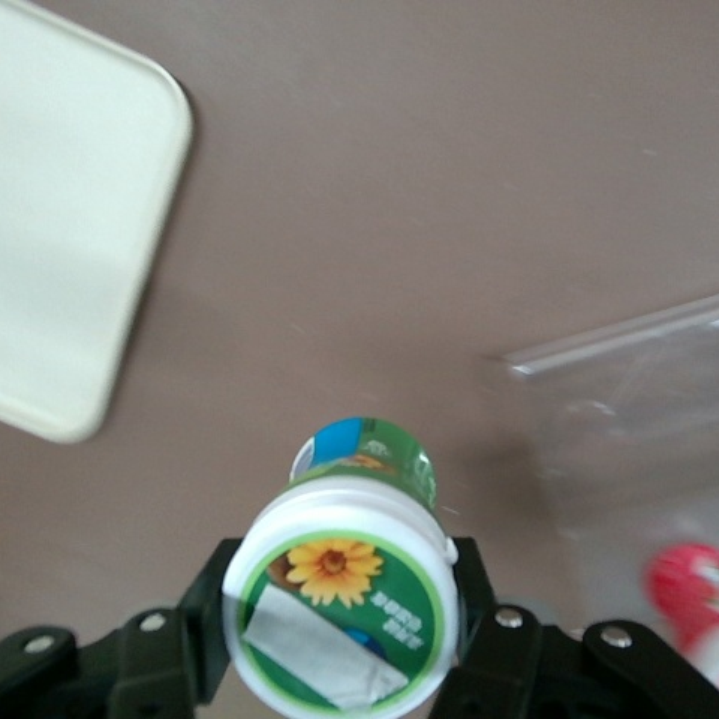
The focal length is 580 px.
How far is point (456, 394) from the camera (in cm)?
40.6
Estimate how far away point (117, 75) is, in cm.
35.5
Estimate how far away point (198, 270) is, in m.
0.390
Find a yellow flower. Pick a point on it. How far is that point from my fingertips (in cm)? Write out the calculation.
Where the fingertips would meet: pixel (349, 558), depth ≈ 15.5 cm
Yellow flower: pixel (330, 568), depth ≈ 12.6 cm
Ahead = object depth − fingertip depth = 12.6 − 15.5 = -2.9 cm
Right of the fingertips ≈ -0.2 cm
Down from the fingertips ≈ -0.8 cm
Total distance = √(ahead² + right² + down²) = √((-2.9)² + (-0.2)² + (-0.8)²) = 3.0 cm
